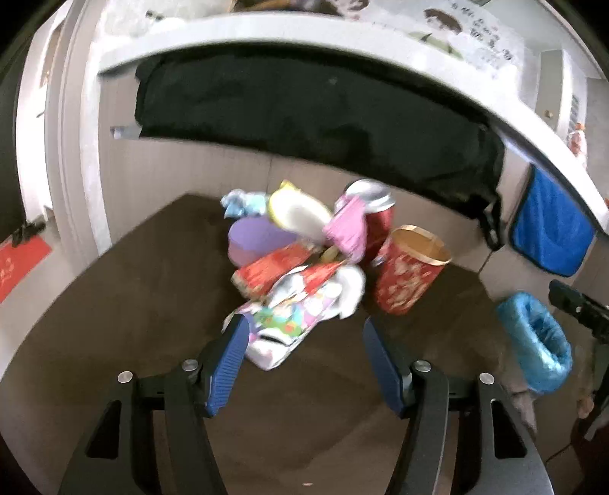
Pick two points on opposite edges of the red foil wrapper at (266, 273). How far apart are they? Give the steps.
Real size ≈ 8.4 cm
Opposite edges: (238, 288), (314, 250)
Size in pixels = √((314 − 238)² + (288 − 250)²) = 85 px
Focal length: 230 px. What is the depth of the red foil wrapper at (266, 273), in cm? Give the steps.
Distance from the camera = focal length × real size / size in pixels = 230 × 8.4 / 85 = 22.7 cm
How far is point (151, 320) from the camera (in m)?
0.17
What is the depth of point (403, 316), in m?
0.24
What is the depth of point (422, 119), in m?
0.26
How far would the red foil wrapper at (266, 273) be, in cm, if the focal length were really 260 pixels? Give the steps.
Distance from the camera = focal length × real size / size in pixels = 260 × 8.4 / 85 = 25.7 cm
